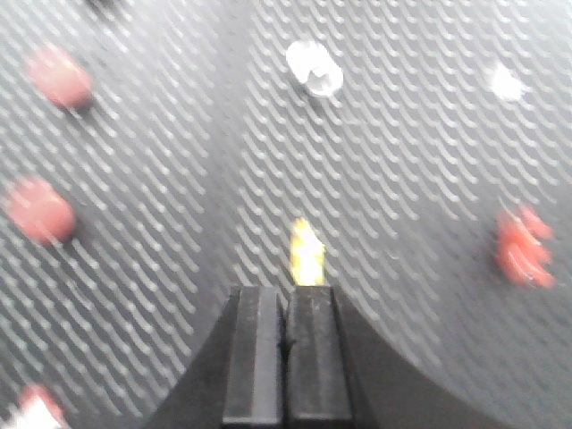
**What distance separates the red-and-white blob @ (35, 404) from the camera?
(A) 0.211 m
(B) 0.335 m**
B

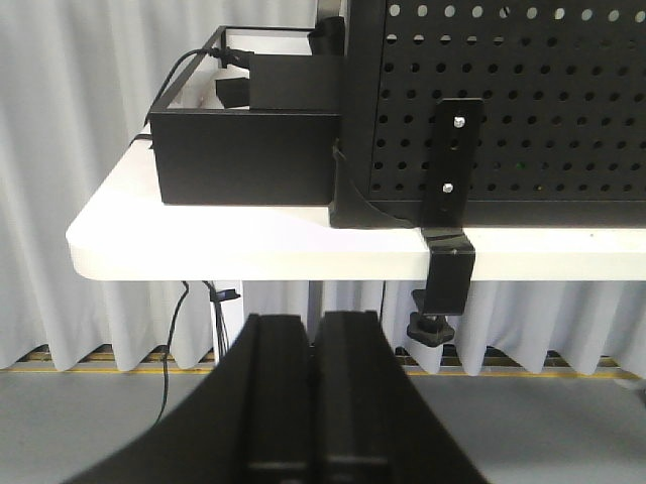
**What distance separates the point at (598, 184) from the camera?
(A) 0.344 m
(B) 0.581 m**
A

